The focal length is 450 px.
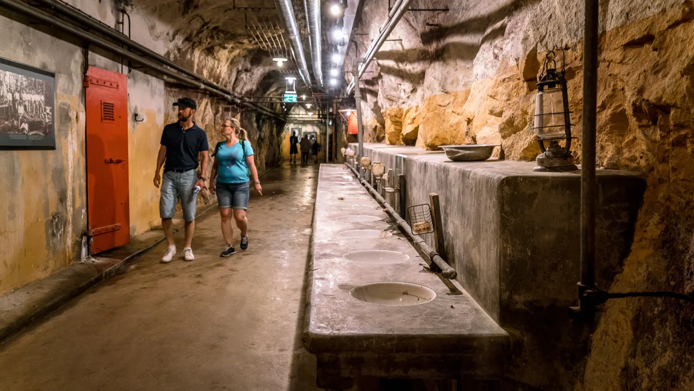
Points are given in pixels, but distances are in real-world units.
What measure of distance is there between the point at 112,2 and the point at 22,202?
3.36 m

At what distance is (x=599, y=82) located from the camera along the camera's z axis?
111 inches

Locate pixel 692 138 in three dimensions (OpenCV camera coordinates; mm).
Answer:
(1609, -266, 2088)

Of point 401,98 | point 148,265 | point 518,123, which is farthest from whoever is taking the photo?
point 401,98

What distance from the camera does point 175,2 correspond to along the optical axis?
26.5 ft

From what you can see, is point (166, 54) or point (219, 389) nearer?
point (219, 389)

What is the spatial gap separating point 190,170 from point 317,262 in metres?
2.77

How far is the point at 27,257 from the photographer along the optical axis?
461cm

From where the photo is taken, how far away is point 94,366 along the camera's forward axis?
3.16 m

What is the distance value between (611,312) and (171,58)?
8.88 meters

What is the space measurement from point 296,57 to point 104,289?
9.34m

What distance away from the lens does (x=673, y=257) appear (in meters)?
2.14

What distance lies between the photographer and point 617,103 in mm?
2705

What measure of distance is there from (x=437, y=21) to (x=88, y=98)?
5.32 m

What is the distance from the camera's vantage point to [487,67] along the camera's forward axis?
5.14 meters

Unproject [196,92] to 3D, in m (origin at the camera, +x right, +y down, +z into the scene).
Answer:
(-3.55, -2.43, 10.59)

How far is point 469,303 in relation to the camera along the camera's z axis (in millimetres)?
2842

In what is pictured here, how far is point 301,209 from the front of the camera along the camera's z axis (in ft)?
34.2

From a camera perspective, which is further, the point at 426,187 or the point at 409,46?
the point at 409,46

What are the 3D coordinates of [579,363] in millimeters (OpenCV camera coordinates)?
(1276, 921, 2461)

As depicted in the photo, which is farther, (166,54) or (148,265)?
(166,54)

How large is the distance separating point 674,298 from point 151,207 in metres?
7.61

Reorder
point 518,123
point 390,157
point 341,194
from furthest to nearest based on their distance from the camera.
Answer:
point 341,194, point 390,157, point 518,123
